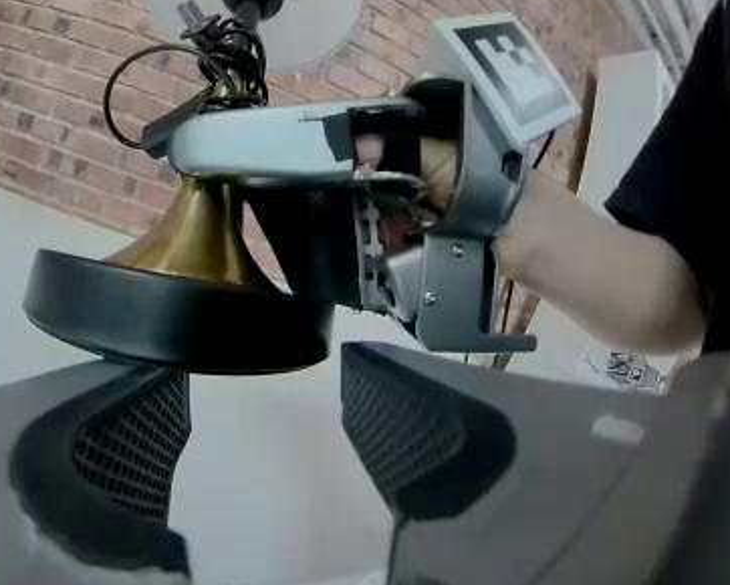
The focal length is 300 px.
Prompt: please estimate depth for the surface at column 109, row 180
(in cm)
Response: 45.7 cm.

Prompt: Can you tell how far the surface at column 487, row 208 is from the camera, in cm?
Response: 11.4 cm.

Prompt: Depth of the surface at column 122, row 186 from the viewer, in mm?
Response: 475 mm.

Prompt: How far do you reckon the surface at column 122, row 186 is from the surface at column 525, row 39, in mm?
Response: 698 mm.

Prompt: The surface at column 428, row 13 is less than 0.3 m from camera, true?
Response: No.

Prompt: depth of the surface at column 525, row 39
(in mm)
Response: 120 mm.

